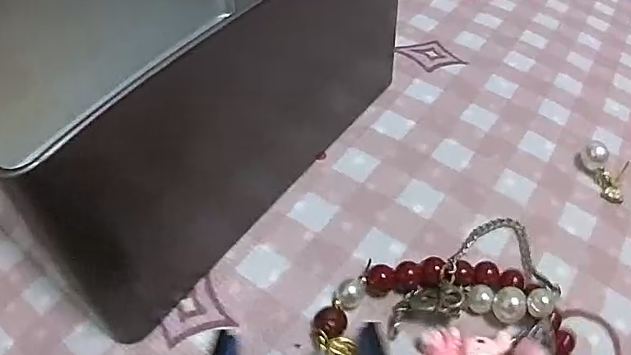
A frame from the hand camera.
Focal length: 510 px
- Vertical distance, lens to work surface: 123 mm
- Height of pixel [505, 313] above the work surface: 0 mm
